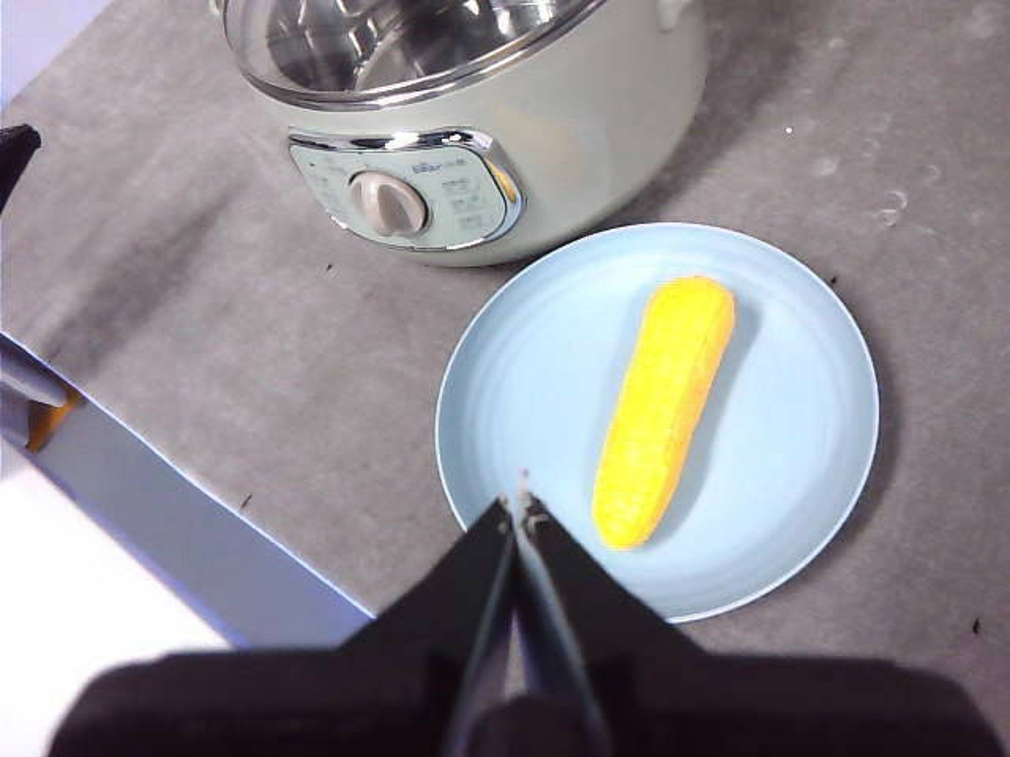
Which side of the yellow-orange corn do I nudge, left or right, so it ends up farther from the middle of the image?
left

From the camera's view, a person staring at the yellow-orange corn hears 'look at the sage-green steamer'. Which way do they turn, left or right?
left

